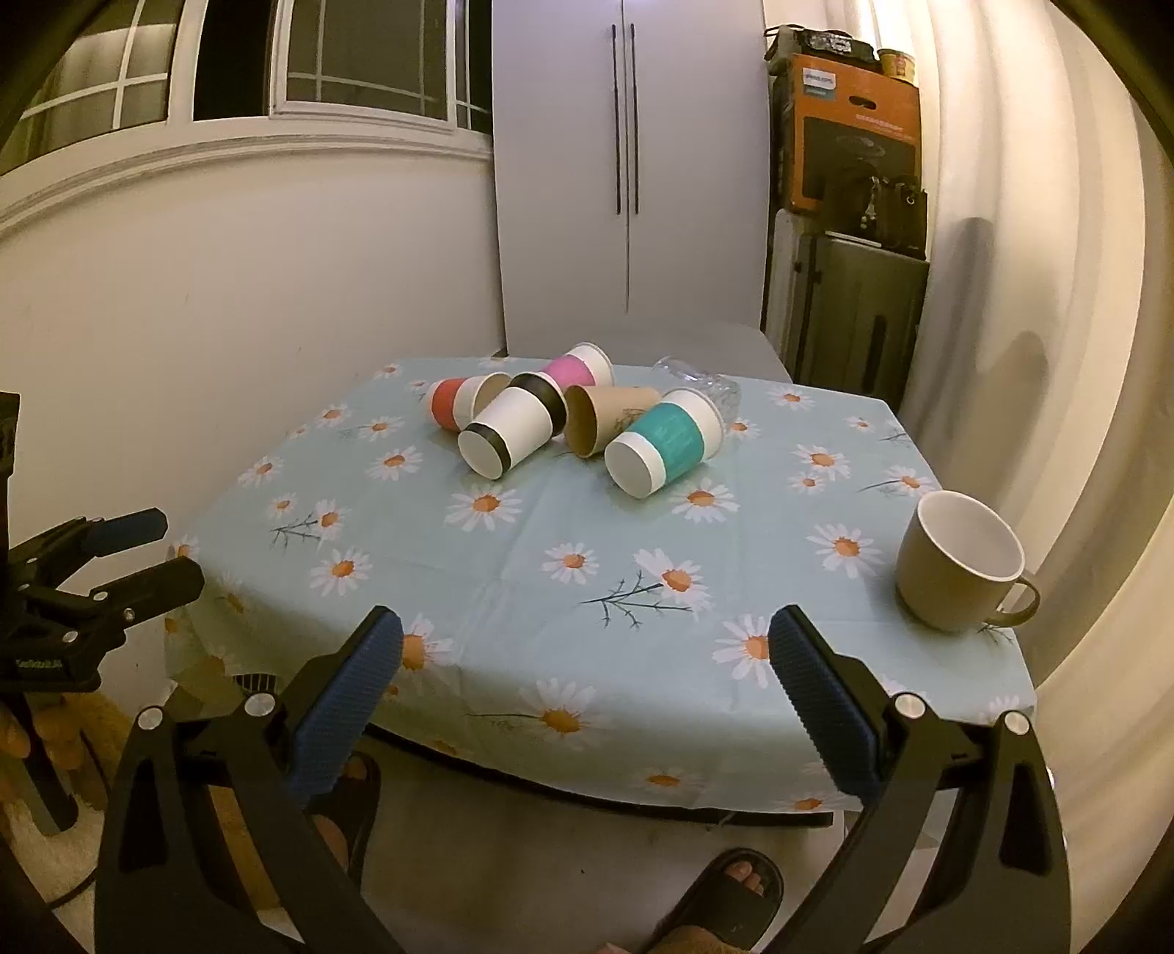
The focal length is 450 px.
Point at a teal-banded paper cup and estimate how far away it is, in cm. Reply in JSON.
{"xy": [682, 432], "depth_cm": 36.1}
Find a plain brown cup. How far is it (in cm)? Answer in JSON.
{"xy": [963, 574], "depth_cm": 19.8}
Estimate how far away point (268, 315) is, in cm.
68.4
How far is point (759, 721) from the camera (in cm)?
21.2
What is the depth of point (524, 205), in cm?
142.4
